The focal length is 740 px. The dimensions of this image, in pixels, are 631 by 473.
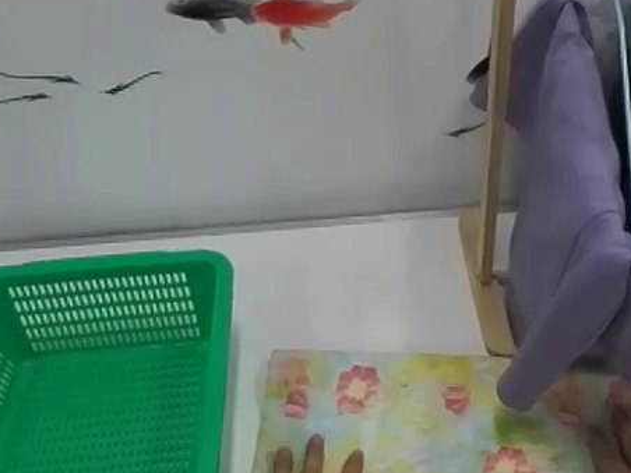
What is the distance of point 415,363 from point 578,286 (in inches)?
9.50

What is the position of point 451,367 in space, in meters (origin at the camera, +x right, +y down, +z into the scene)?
(0.136, 0.131, 0.725)

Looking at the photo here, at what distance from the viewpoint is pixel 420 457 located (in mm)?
670

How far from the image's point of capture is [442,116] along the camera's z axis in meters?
0.851

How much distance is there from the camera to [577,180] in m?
0.581

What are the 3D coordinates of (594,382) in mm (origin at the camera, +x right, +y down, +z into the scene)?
(269, 141, 683)

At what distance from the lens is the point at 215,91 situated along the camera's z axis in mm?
851

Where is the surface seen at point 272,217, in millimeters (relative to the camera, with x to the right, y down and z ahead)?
(-52, -24, 969)

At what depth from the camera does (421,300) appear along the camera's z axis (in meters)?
0.814

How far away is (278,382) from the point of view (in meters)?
0.738

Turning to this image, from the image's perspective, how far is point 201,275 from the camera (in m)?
0.745

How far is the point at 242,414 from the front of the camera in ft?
2.439

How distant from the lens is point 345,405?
2.362 ft
